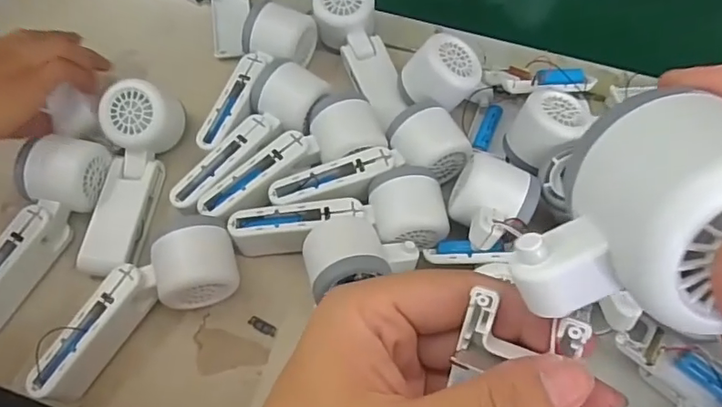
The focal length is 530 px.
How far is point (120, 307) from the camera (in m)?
0.369
